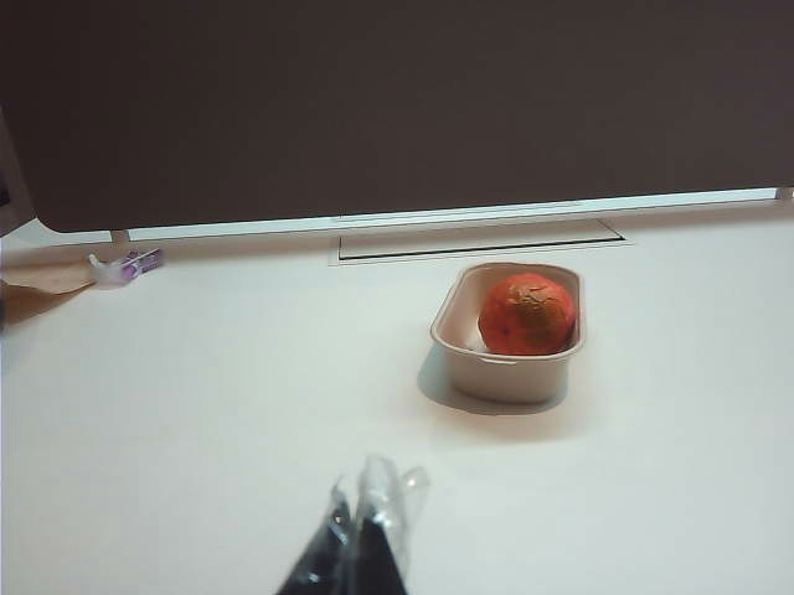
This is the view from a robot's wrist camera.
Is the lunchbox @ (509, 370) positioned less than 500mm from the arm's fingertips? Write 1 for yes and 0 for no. 1
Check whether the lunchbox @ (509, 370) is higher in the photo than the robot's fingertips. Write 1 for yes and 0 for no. 1
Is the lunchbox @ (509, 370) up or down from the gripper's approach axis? down
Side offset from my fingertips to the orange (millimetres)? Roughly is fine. right 96
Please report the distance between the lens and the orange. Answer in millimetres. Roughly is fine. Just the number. 420
